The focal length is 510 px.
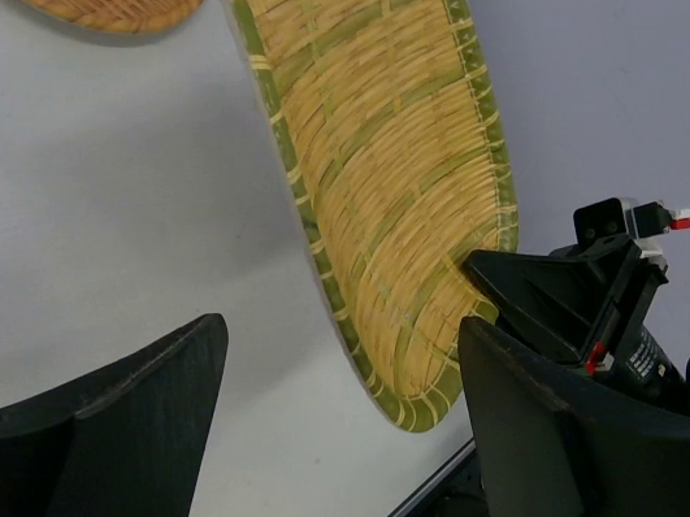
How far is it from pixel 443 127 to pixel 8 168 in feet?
0.770

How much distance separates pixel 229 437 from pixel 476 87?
28.1cm

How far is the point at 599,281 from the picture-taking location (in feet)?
0.929

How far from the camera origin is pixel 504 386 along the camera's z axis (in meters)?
0.104

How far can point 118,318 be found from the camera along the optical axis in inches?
12.41

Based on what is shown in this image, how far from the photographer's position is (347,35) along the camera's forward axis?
0.643 ft

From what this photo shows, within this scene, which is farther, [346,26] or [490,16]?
[490,16]

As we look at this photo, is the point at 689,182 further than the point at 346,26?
Yes

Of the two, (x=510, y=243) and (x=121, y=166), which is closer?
(x=510, y=243)

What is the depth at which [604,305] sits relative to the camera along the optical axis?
0.908 feet

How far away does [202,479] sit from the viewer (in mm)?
346

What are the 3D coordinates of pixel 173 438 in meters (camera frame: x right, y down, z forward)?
(-0.037, 0.039, 0.111)

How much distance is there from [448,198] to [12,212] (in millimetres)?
236

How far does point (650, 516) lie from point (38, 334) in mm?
309

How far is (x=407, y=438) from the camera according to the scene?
492 millimetres

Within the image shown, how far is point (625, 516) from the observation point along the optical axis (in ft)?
0.193

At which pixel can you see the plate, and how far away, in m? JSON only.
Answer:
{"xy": [380, 169], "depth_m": 0.223}

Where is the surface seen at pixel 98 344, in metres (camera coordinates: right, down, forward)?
(-0.147, 0.052, 0.306)
